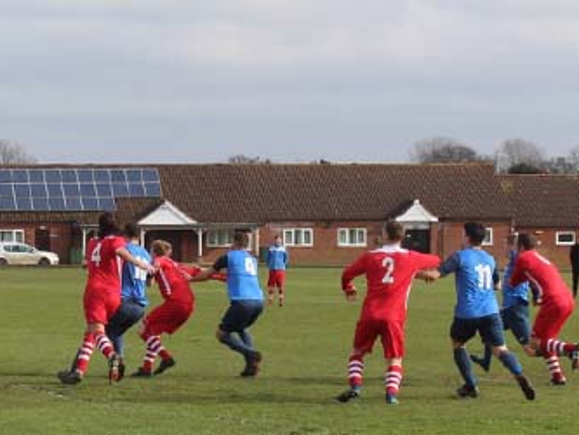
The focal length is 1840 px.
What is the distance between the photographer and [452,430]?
12963 mm

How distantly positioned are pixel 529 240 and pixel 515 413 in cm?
240

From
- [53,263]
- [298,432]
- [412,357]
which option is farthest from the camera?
[53,263]

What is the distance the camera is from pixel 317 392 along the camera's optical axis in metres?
16.1

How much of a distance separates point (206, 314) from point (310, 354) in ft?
34.0

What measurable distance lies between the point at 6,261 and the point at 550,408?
2498 inches

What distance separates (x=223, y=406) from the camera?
14.9 metres

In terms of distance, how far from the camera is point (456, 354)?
15.2 meters

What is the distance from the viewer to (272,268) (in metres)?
35.1

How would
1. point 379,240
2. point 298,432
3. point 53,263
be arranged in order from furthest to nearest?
point 53,263
point 379,240
point 298,432

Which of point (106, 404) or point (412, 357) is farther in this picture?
point (412, 357)

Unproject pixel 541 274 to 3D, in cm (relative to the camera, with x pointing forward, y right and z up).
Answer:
(1596, 215, -48)

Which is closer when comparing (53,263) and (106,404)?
(106,404)

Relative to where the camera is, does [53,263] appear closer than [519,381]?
No

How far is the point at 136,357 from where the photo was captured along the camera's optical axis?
20820 mm

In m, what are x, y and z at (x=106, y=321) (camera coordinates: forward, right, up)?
(16.78, -1.67, -0.95)

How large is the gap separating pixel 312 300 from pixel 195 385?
21.7m

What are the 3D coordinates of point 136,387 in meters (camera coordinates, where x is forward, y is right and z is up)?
(16.46, -1.37, -1.52)

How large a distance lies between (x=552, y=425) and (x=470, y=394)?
6.74ft

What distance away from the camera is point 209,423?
44.4 ft

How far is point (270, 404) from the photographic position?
15.0 m

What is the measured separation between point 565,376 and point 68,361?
18.0ft

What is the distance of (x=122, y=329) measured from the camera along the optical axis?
55.6 ft
